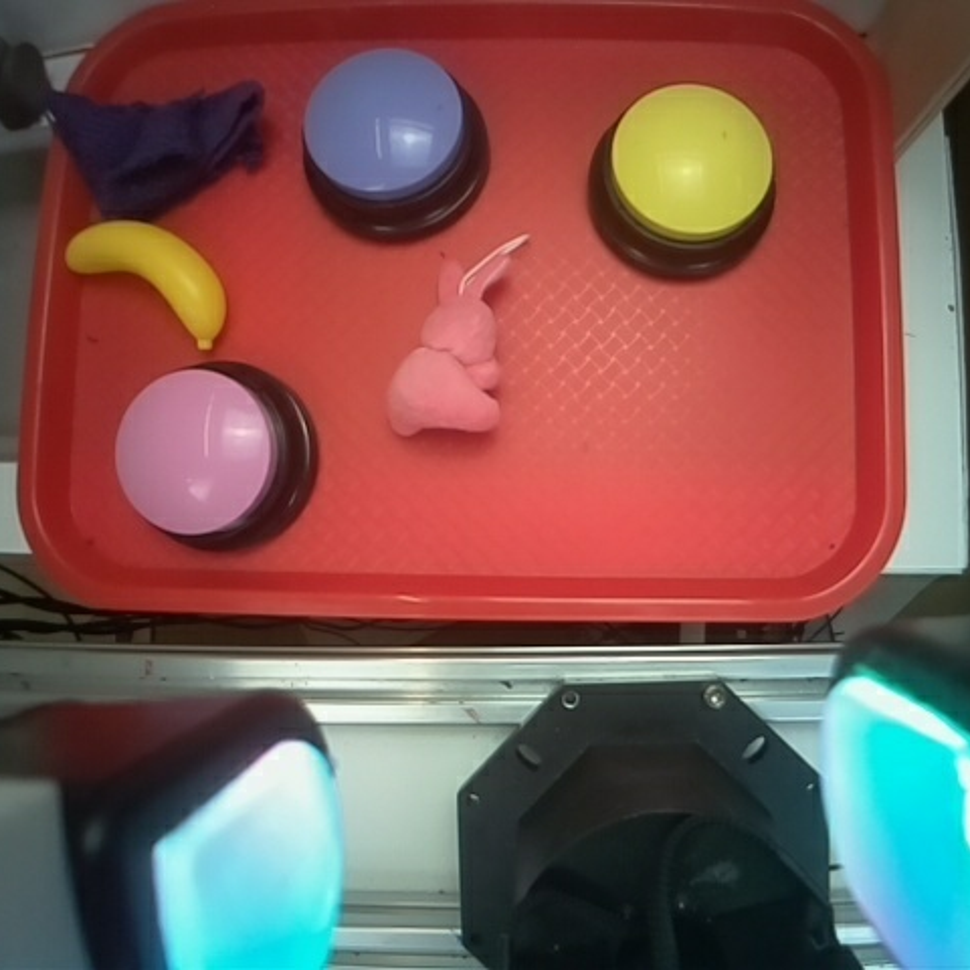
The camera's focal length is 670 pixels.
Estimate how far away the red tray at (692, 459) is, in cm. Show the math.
Real size ~ 40.5 cm
Opposite edges: (33, 310), (898, 310)
Size in the image = 898 - 33 = 865 px
Depth = focal length * real size / size in the image = 670 * 40.5 / 865 = 31.4 cm
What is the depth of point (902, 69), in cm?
28.8
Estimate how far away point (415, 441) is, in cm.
30.6
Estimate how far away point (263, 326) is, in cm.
30.8
